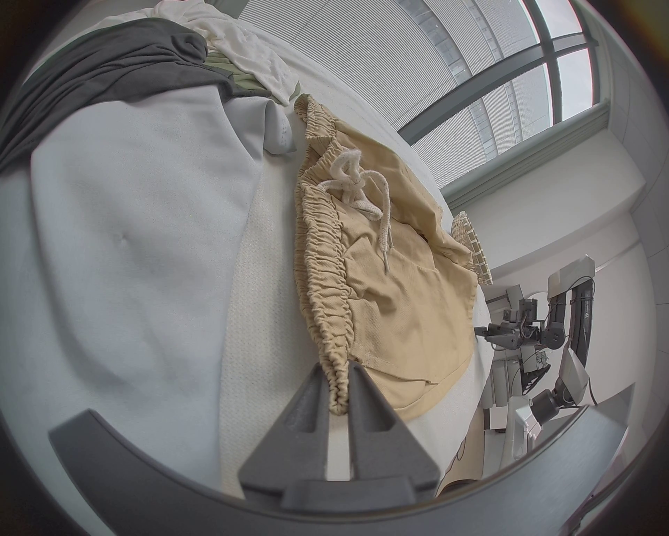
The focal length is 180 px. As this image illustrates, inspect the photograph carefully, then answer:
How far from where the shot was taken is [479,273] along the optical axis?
0.463m

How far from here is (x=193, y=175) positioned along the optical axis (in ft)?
0.239

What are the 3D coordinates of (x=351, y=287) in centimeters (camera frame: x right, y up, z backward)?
(1.1, -1.1, -11.1)

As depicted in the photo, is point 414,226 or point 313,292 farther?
point 414,226

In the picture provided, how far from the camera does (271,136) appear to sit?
0.119 metres

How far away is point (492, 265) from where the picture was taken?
1.484 metres

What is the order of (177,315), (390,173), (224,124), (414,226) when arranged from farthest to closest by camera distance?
(414,226)
(390,173)
(224,124)
(177,315)

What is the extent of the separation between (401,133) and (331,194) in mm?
1500

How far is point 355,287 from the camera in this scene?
11.2 cm

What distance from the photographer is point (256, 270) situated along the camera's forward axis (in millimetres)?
98

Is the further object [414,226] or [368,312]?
[414,226]

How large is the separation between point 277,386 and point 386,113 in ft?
5.041

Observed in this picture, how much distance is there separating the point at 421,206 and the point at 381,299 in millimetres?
149

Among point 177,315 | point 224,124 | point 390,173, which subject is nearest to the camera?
point 177,315

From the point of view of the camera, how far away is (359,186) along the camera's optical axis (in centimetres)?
13.4

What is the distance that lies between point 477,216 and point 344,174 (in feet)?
7.062

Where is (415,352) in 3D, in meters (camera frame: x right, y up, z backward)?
(0.076, -0.078, -0.150)

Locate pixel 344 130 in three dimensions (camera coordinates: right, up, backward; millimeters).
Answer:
(10, 130, -145)

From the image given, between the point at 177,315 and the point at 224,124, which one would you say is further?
the point at 224,124

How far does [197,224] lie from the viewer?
0.071m

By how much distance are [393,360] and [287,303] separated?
0.086 meters

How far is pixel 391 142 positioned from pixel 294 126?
1.568ft

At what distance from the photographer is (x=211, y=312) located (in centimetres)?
6.8
